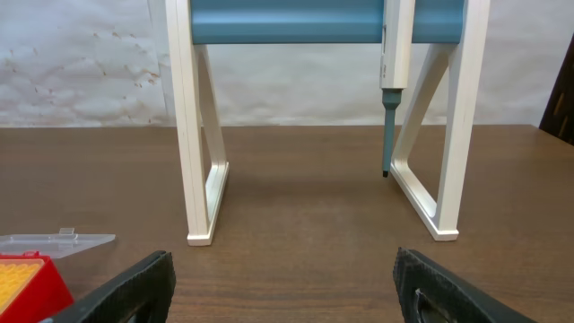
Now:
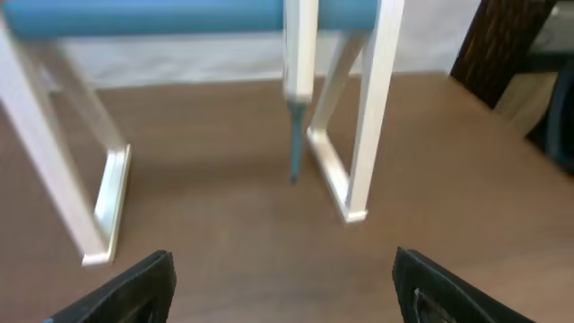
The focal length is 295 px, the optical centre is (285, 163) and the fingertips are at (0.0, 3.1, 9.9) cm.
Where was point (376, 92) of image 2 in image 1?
[464, 97]
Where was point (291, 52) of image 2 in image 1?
[391, 51]
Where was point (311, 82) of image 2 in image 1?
[408, 78]
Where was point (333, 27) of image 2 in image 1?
[423, 40]
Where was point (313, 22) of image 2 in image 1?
[410, 19]
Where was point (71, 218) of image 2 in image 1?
[190, 198]
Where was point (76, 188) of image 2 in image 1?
[201, 174]
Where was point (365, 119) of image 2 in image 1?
[454, 126]
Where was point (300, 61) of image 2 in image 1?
[397, 55]
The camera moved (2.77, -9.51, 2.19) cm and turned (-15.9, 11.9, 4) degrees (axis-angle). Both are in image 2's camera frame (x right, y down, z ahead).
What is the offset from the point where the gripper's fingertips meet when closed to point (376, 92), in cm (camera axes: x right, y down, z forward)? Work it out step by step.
In image 1: (464, 97)
Lens distortion: small
With the camera's turn undone = (464, 97) rotated by (15.9, -11.9, -4) degrees = (395, 4)
Disparity in y = 4 − 92 = -88 px
Pixels from centre = 4 − 163 = -159 px
Depth = (focal length × move down − pixels from centre × move ahead) ÷ disparity = (295 × (-9.51) − (-159) × 2.19) ÷ (-88) = (-2805.45 − (-348.21)) ÷ (-88) = -2457.24 ÷ (-88) = 27.9 cm
Right of the camera = (x − centre x) × depth ÷ focal length = (376 − 285) × 27.9 ÷ 295 = 8.6 cm
Down from the camera = (y − centre y) × depth ÷ focal length = (92 − 163) × 27.9 ÷ 295 = -6.7 cm
From the fingertips = (right, down, depth) − fingertips = (8.6, -6.7, 27.9) − (0.0, 3.1, 9.9) = (8.6, -9.8, 18.0) cm
If I closed now, would that point be between the fingertips? no
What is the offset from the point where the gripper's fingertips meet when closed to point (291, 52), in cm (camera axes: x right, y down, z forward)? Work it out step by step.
In image 1: (391, 51)
Lens distortion: small
With the camera's turn undone = (391, 51) rotated by (15.9, -11.9, -4) degrees = (325, -54)
Disparity in y = -54 − 52 = -106 px
Pixels from centre = -54 − 163 = -217 px
Depth = (focal length × move down − pixels from centre × move ahead) ÷ disparity = (295 × (-9.51) − (-217) × 2.19) ÷ (-106) = (-2805.45 − (-475.23)) ÷ (-106) = -2330.22 ÷ (-106) = 22.0 cm
Right of the camera = (x − centre x) × depth ÷ focal length = (291 − 285) × 22.0 ÷ 295 = 0.4 cm
Down from the camera = (y − centre y) × depth ÷ focal length = (52 − 163) × 22.0 ÷ 295 = -8.3 cm
From the fingertips = (right, down, depth) − fingertips = (0.4, -8.3, 22.0) − (0.0, 3.1, 9.9) = (0.4, -11.4, 12.1) cm
If I closed now, would that point be between the fingertips? no
